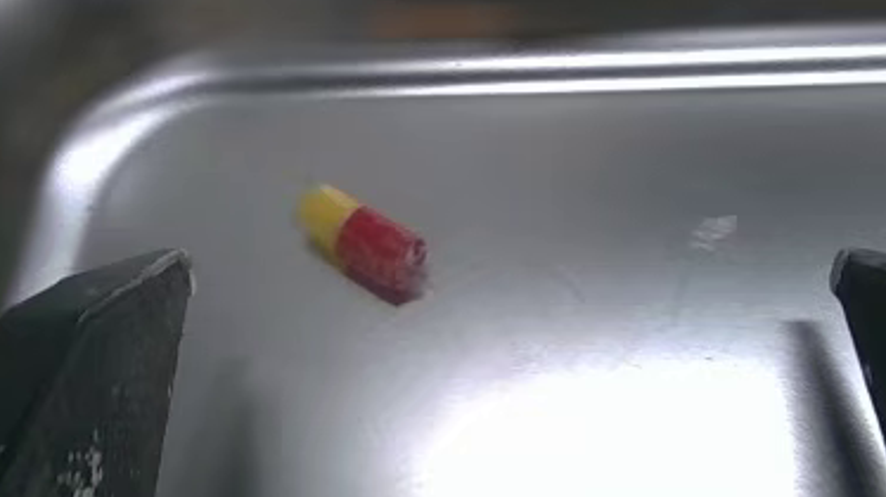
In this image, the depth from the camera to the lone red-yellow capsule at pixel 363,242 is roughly 120 millimetres.
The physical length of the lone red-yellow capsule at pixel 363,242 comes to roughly 19 millimetres.
